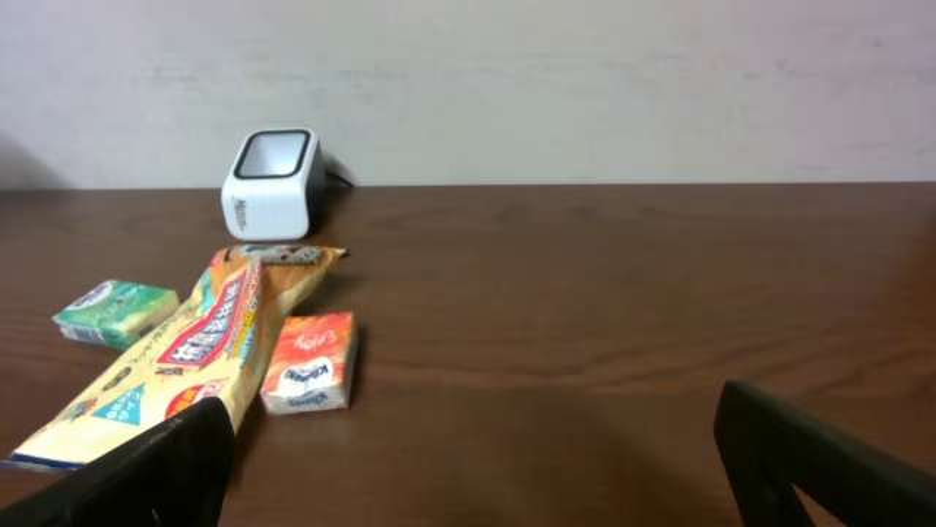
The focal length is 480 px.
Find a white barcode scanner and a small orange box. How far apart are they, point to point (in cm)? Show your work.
White barcode scanner: at (274, 183), depth ≈ 47.6 cm
Small orange box: at (307, 382), depth ≈ 29.0 cm
Difference across the image ≈ 18.0 cm
Depth difference = 47.6 − 29.0 = 18.6 cm
Straight-line distance = √(difference across the image² + depth difference²) = √(18.0² + 18.6²) = 25.9 cm
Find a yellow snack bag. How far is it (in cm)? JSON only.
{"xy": [199, 359], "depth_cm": 30.1}
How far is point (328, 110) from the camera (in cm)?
57.4
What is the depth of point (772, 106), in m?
0.539
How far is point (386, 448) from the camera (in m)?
0.278
